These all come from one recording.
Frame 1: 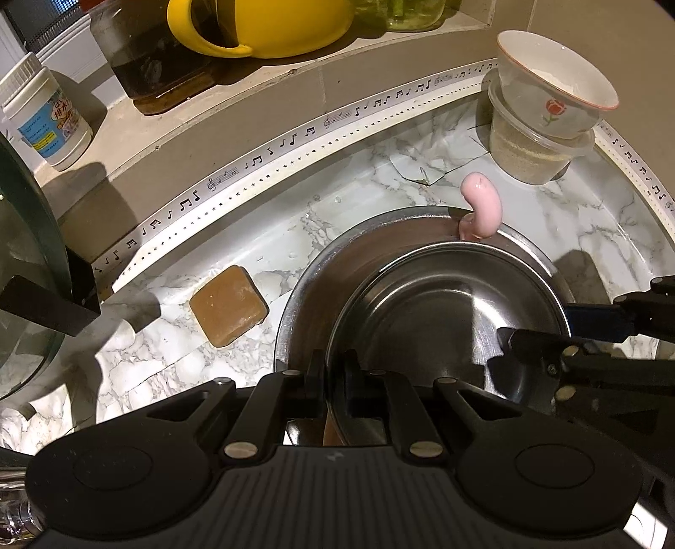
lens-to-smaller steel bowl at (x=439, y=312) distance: 163 millimetres
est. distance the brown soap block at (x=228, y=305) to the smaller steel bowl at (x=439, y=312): 145 millimetres
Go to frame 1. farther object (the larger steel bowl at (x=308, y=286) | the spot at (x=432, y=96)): the spot at (x=432, y=96)
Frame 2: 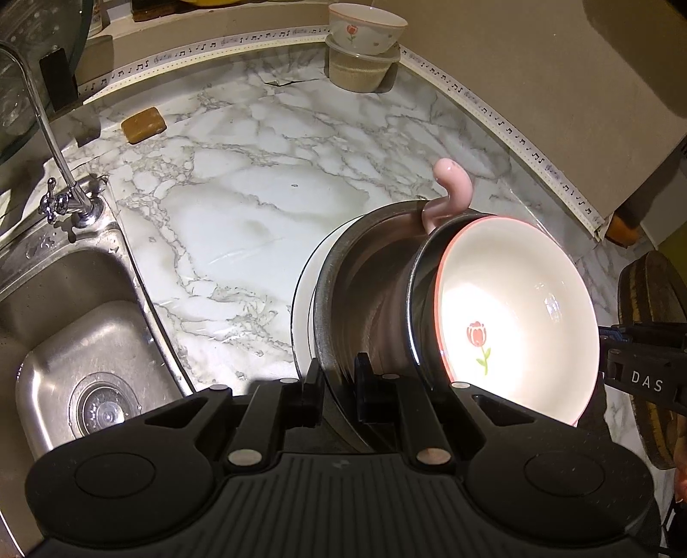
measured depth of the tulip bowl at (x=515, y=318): 159 millimetres
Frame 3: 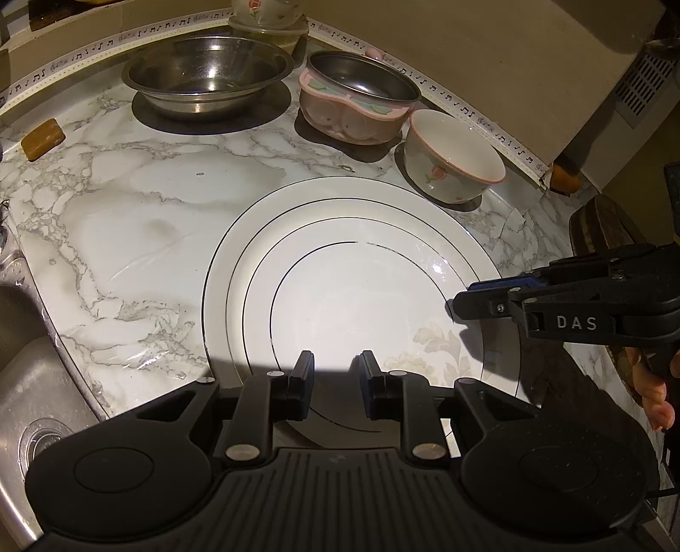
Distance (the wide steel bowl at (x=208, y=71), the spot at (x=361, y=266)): 309 millimetres
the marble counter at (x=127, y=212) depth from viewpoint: 208 millimetres
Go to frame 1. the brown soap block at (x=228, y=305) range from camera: 222 millimetres
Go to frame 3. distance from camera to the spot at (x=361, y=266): 213 millimetres
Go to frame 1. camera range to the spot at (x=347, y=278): 175 millimetres
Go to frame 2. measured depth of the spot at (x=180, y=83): 325 millimetres
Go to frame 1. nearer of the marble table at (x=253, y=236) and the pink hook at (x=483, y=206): the pink hook
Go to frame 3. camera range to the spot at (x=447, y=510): 41 millimetres
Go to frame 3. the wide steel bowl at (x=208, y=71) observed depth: 304 millimetres
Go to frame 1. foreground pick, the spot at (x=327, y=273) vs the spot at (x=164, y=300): the spot at (x=327, y=273)
